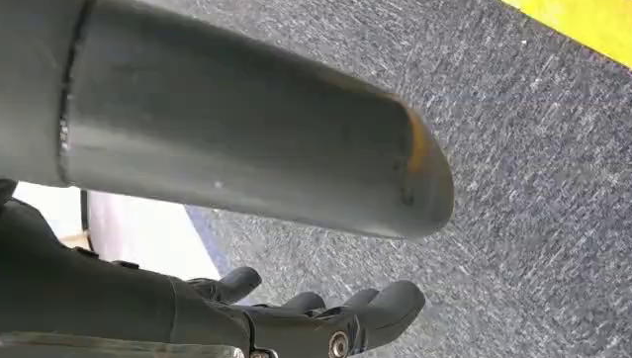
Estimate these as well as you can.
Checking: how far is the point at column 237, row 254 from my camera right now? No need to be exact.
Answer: about 1.34 meters
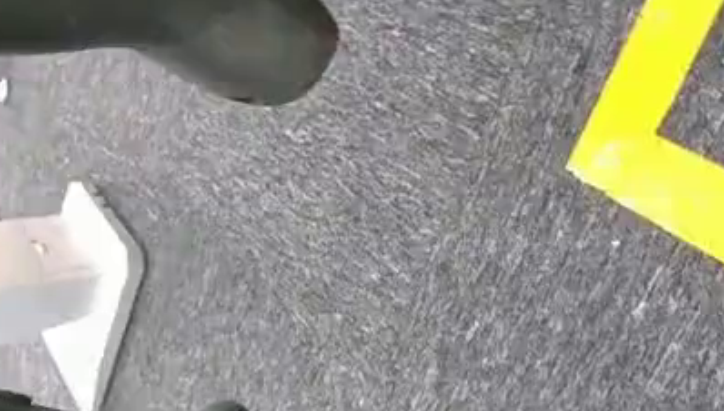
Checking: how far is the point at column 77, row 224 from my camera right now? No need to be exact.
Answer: about 1.32 meters
